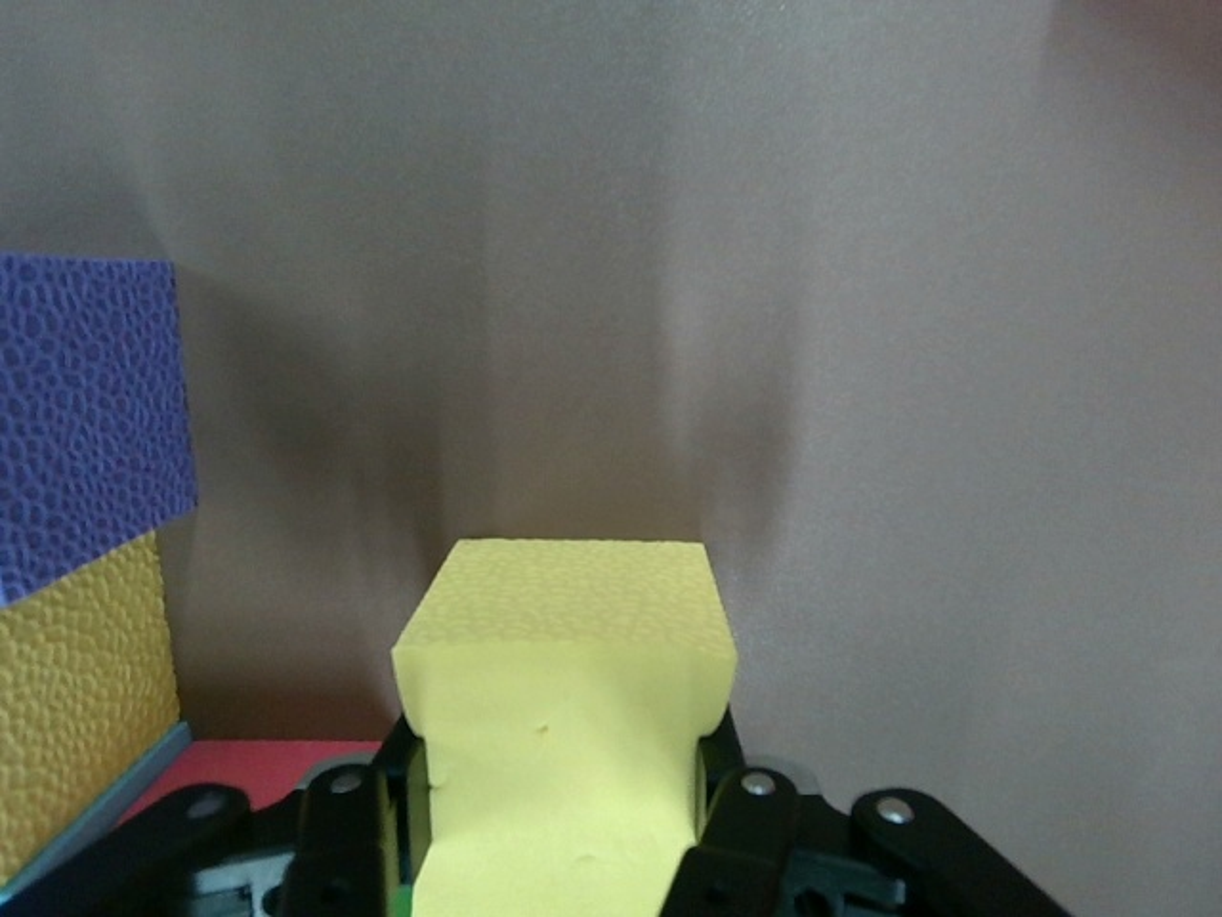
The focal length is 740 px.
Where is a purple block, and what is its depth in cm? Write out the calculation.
Location: (96, 440)
Edges: (98, 260), (98, 556)
Size in pixels = 556 - 260 = 296 px
Actual size ≈ 6.0 cm
Distance = focal length × actual size / size in pixels = 740 × 6.0 / 296 = 15.0 cm
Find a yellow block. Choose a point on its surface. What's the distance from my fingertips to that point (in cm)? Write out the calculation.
Where the fingertips would meet: at (570, 746), depth ≈ 16.4 cm
Yellow block: at (566, 667), depth ≈ 12.9 cm
Forward = object depth - fingertip depth = 12.9 - 16.4 = -3.5 cm
Right of the fingertips ≈ 0.2 cm
Down from the fingertips ≈ -2.7 cm
Distance = √(forward² + right² + down²) = √((-3.5)² + 0.2² + (-2.7)²) = 4.4 cm
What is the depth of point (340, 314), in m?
0.17
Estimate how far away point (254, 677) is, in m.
0.20
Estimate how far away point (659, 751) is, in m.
0.13
